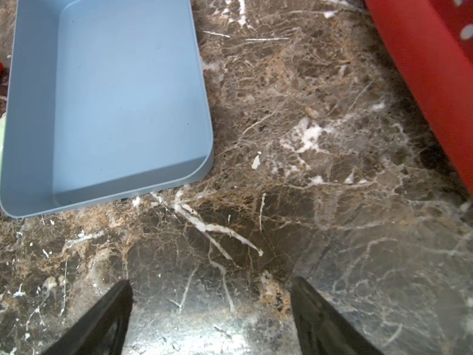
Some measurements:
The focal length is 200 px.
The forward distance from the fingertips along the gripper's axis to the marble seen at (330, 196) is 67 mm.
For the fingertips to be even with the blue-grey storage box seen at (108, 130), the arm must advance 140 mm.
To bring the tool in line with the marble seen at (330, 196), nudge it right.
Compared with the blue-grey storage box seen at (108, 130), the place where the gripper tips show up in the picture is lower.
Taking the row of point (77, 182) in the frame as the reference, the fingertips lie below it.
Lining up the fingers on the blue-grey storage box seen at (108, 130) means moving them 108 mm left and 36 mm up.
